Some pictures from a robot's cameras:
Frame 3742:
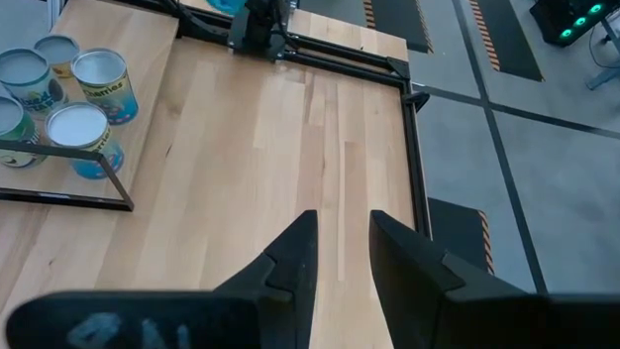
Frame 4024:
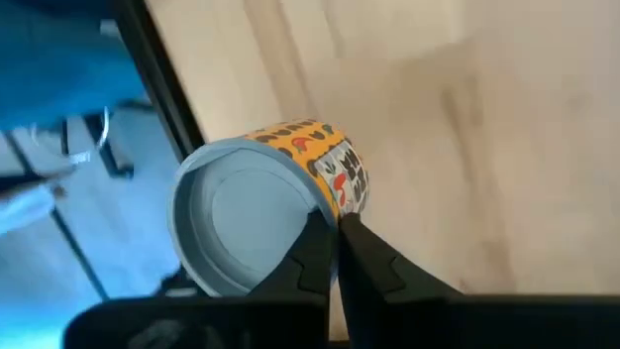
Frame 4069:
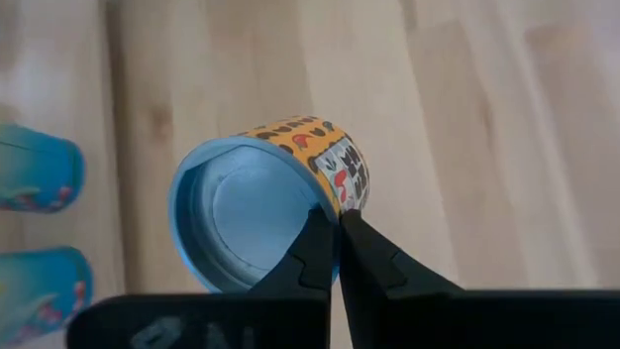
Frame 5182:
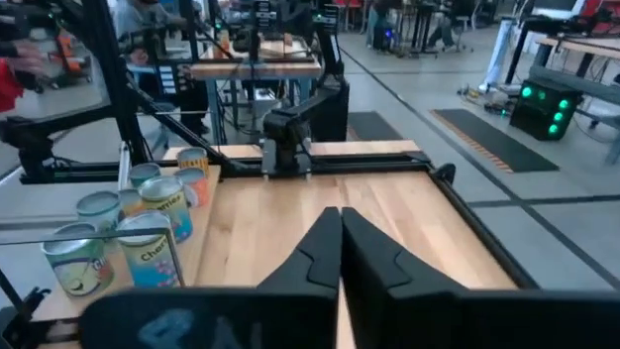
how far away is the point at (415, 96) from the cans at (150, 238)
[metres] roughly 4.45 metres
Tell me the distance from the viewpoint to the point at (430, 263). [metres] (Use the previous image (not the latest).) I'd estimate 0.26 metres.
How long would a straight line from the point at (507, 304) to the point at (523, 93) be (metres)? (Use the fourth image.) Just about 4.15 metres.
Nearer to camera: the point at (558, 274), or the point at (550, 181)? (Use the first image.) The point at (558, 274), I think.
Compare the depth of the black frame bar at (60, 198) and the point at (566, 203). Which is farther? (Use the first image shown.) I think the point at (566, 203).
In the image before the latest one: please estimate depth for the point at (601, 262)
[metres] The camera is 0.24 metres from the point at (601, 262).
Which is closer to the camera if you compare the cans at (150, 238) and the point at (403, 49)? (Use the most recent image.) The cans at (150, 238), by the look of it.
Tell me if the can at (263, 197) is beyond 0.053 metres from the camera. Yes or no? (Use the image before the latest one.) yes
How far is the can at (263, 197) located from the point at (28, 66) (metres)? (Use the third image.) roughly 0.37 metres
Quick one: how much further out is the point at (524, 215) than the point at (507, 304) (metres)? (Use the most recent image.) The point at (524, 215) is farther by 2.07 metres.
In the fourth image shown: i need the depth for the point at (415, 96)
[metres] Approximately 4.38 metres.
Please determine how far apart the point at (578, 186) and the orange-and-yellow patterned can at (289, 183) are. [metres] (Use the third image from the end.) Best guess: 0.17 metres.
